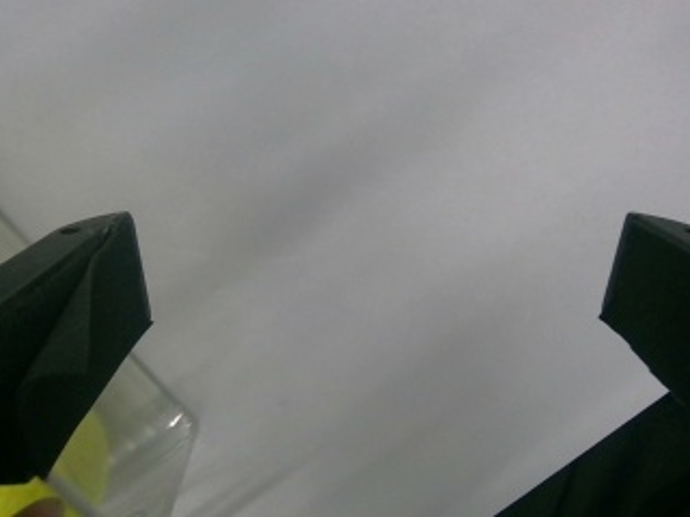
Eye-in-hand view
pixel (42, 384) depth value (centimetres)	6.2
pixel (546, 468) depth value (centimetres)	22.2
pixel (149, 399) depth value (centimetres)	19.2
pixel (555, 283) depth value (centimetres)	20.2
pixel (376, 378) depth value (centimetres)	20.2
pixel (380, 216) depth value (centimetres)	18.8
